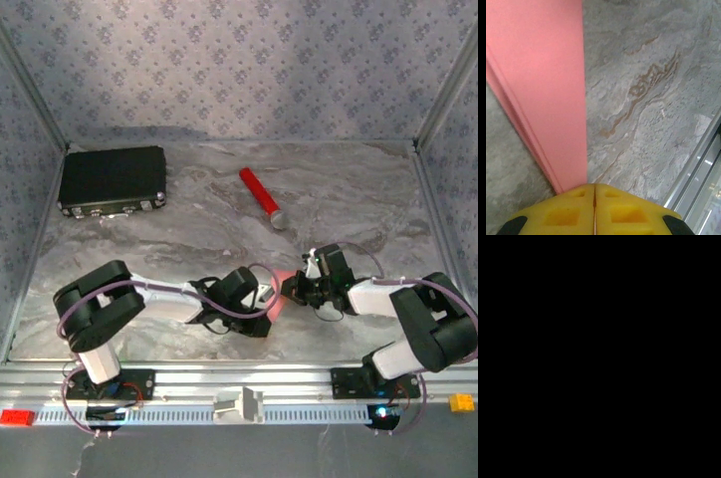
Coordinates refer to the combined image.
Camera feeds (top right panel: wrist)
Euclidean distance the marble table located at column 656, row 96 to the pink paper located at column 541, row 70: 7 centimetres
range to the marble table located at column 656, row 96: 12 centimetres
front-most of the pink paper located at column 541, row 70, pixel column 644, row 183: The pink paper located at column 541, row 70
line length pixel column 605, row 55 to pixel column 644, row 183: 8 centimetres
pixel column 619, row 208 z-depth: 7 centimetres
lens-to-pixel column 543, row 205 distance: 7 centimetres
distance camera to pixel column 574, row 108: 8 centimetres
